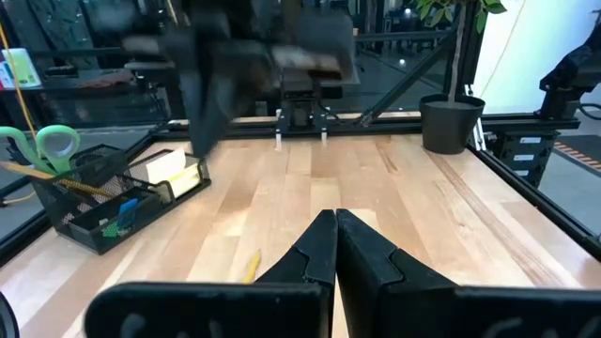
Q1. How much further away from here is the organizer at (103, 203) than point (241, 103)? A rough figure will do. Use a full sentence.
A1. Subtracting the depth of point (241, 103) from that of the organizer at (103, 203) gives 206 millimetres.

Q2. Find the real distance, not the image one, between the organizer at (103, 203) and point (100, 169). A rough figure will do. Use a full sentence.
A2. A string stretched from the organizer at (103, 203) to point (100, 169) would measure 50 millimetres.

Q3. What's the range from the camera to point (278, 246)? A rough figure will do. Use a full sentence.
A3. Point (278, 246) appears at a camera distance of 387 millimetres.

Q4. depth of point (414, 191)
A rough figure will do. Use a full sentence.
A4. Point (414, 191) has a depth from the camera of 490 millimetres.

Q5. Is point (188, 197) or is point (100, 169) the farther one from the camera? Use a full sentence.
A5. In this photo, of point (188, 197) and point (100, 169), the more distant one is point (188, 197).

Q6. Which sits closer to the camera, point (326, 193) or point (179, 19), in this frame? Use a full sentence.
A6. Of point (179, 19) and point (326, 193), the one nearer the lens is point (179, 19).

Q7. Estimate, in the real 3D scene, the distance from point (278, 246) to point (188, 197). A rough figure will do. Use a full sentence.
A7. As the crow flies, point (278, 246) to point (188, 197) is 200 millimetres.

